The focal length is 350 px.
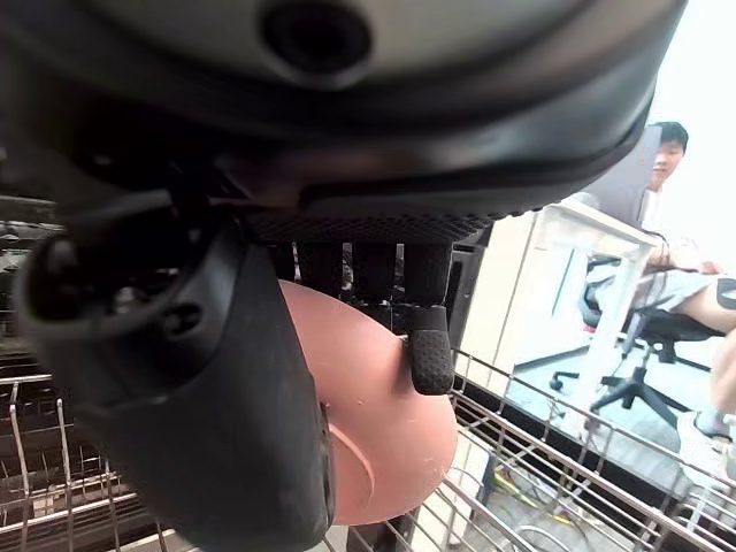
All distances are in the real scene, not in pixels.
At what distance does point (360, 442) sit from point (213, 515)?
54 mm

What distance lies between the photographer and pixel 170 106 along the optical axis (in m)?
0.043

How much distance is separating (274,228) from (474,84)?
4.7cm

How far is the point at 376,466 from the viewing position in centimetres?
11.7

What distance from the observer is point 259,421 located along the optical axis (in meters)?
0.062

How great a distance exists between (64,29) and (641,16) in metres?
0.066

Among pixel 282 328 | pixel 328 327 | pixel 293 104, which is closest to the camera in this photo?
pixel 293 104

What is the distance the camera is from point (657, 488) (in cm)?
29.1

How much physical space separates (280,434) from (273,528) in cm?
2.4

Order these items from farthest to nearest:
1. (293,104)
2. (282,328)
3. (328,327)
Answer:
(328,327) > (282,328) > (293,104)

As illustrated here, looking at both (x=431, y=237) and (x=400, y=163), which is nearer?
(x=400, y=163)

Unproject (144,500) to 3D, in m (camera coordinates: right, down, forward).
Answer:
(-0.040, 0.038, 0.062)

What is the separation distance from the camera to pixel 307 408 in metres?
0.076

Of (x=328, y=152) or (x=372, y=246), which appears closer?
(x=328, y=152)

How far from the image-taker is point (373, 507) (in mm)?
124

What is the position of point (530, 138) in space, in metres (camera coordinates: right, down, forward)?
(0.024, -0.022, 0.050)

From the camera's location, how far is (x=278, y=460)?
6.7 centimetres

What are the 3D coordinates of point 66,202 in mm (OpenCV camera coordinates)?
(-48, -14, 55)

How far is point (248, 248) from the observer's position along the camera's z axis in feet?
0.197

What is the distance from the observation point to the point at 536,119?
48 mm

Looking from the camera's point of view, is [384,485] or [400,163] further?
[384,485]

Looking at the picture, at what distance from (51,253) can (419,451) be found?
11.2 cm

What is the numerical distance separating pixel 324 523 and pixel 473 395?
434mm
